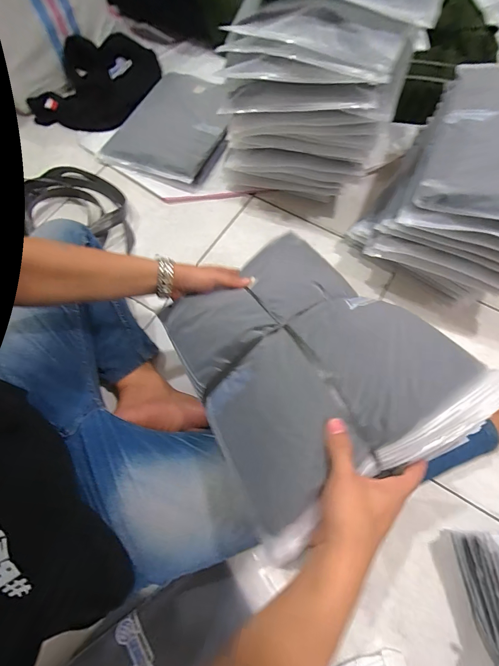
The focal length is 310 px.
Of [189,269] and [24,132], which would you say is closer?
[189,269]

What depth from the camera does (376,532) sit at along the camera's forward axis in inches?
10.56

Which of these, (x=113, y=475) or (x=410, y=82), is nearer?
(x=113, y=475)

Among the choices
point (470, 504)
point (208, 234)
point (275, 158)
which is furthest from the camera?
point (208, 234)

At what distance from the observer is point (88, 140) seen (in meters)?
0.838

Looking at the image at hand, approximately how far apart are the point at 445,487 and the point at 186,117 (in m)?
1.036

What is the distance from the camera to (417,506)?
0.528 m

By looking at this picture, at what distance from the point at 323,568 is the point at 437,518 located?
386mm

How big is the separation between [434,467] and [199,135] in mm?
890

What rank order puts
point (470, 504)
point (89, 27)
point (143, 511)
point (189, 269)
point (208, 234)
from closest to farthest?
point (143, 511), point (189, 269), point (470, 504), point (208, 234), point (89, 27)

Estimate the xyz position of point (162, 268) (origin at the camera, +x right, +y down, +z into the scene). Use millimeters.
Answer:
(-129, -96, 460)

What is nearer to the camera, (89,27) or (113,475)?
(113,475)

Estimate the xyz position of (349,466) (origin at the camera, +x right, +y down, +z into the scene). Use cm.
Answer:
(9.1, 12.2, 28.2)

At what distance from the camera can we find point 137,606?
0.453 meters

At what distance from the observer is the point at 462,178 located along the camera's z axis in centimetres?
46.7

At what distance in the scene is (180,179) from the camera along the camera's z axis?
766 millimetres

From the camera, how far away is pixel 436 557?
501 mm

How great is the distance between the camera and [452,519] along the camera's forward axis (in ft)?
1.715

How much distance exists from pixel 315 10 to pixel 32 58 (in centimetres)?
72.8

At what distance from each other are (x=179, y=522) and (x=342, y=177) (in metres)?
0.692

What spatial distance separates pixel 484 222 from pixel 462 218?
1.16 inches

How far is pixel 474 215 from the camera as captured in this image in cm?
46.6

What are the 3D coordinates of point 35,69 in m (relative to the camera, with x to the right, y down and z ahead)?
(-0.531, -0.652, 0.766)
